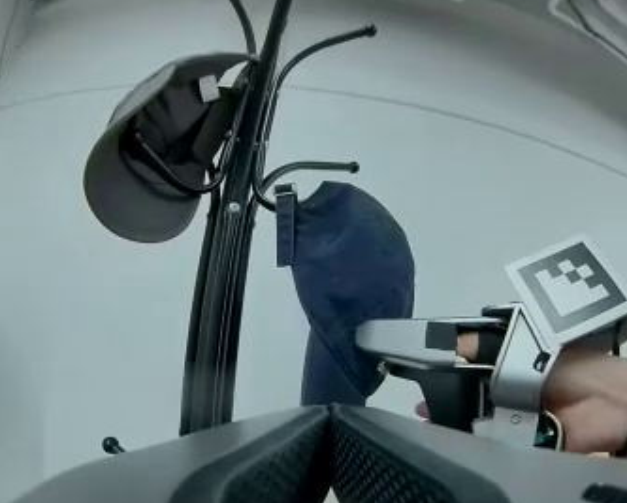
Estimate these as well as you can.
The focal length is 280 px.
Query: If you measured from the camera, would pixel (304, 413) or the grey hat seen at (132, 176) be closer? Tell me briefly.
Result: Pretty sure it's pixel (304, 413).
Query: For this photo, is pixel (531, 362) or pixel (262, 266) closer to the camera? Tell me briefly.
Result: The closer one is pixel (531, 362).
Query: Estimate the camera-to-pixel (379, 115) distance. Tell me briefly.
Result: About 1.112 m from the camera.
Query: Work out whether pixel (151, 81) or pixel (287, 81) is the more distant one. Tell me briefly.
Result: I think pixel (287, 81).
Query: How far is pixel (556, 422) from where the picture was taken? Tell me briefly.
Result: I'd estimate 0.126 m.
